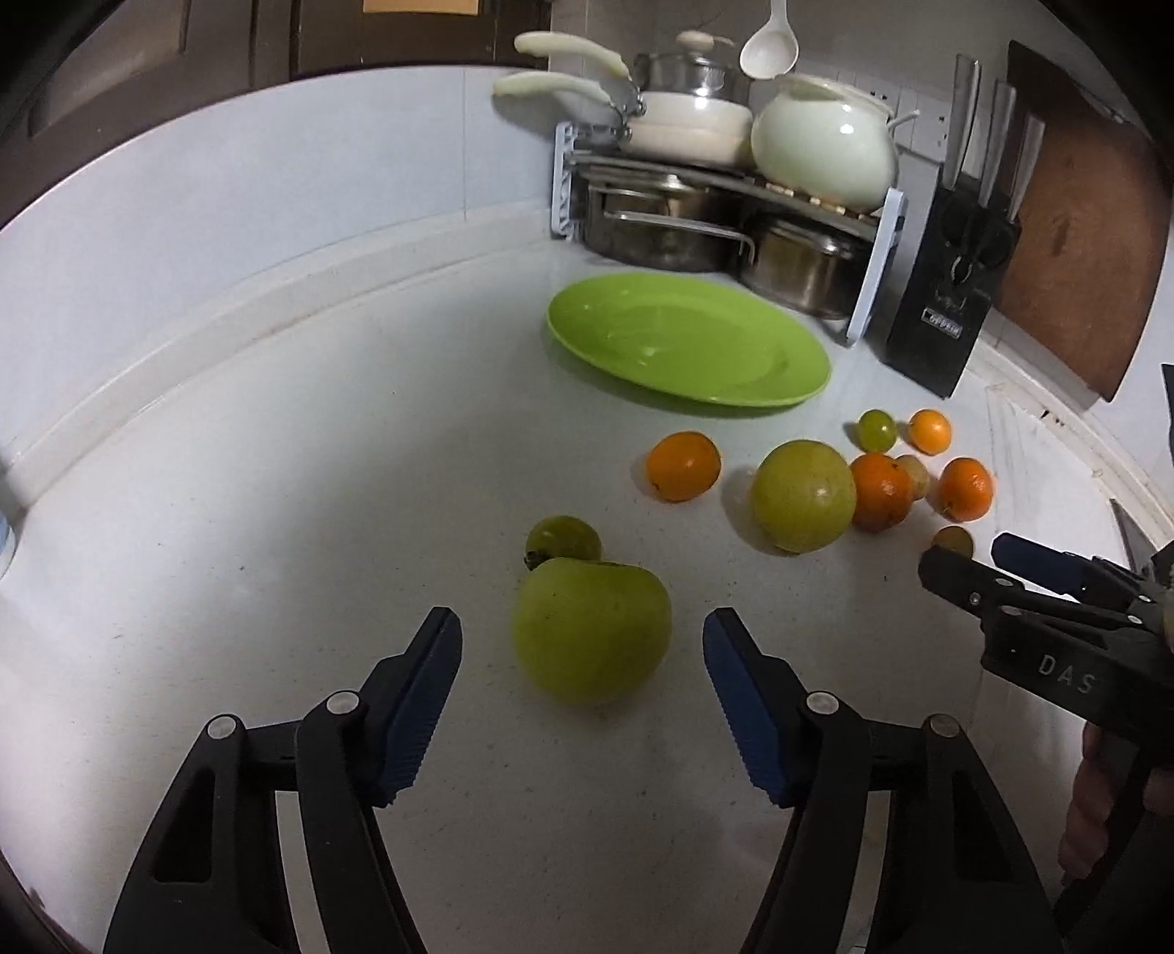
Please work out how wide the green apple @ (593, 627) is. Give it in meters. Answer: approx. 0.046 meters
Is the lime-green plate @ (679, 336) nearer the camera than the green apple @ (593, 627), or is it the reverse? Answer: the green apple
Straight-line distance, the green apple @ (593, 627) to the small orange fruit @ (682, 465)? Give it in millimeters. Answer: approx. 103 millimeters
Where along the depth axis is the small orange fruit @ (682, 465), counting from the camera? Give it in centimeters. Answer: approx. 19.9 centimeters
